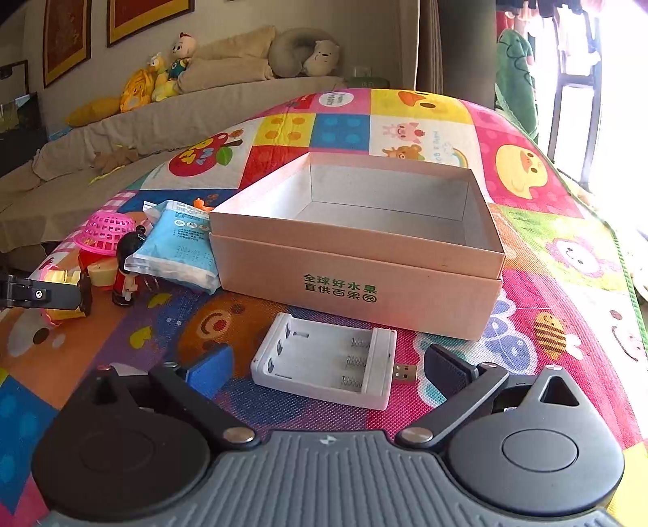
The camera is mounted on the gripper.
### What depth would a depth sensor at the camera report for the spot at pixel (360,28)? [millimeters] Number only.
1024

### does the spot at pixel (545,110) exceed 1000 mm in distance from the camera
yep

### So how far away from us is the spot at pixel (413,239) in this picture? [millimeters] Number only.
165

